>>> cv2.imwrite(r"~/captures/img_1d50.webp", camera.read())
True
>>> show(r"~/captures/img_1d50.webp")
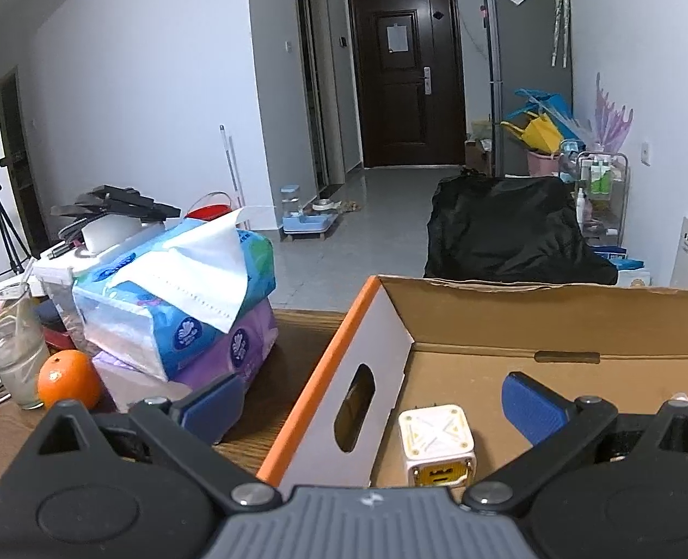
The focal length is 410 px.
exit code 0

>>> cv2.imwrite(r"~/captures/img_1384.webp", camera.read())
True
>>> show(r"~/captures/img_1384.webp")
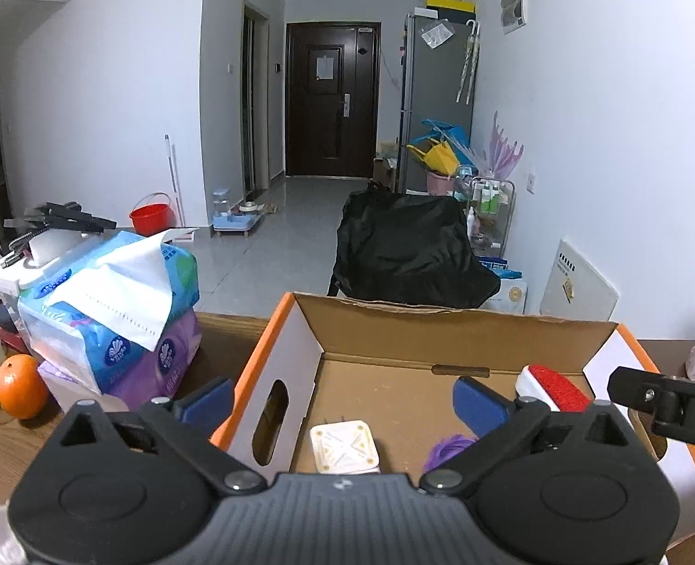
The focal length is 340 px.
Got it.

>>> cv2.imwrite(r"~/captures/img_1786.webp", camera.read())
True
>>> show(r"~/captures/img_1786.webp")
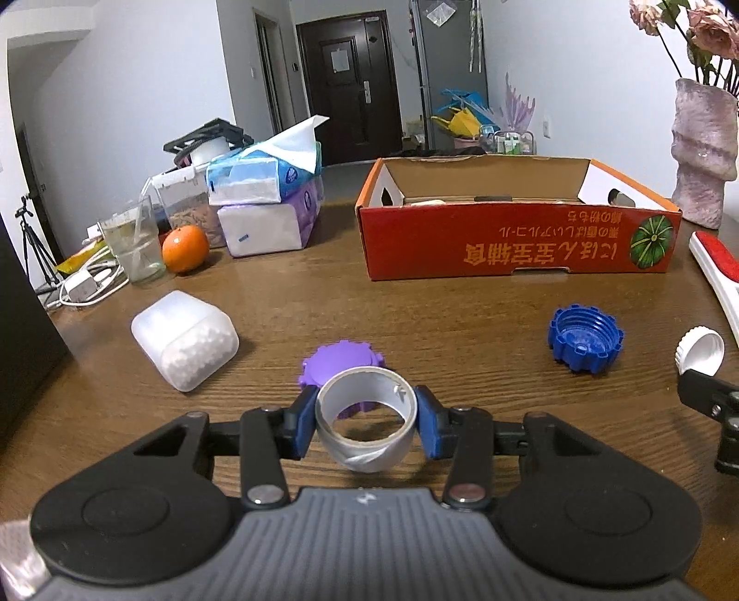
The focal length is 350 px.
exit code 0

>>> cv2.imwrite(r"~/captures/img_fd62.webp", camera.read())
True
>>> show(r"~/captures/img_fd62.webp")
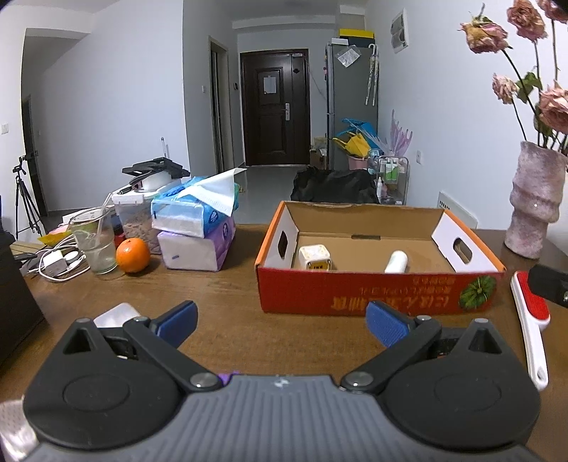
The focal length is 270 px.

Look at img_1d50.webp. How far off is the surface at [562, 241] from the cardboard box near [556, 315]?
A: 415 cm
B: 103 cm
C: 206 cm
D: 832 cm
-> B
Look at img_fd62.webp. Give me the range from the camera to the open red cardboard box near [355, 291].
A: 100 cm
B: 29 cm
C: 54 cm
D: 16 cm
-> B
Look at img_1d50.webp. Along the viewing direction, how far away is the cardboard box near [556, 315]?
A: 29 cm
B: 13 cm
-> A
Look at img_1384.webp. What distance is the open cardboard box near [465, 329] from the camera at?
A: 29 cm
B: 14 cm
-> A
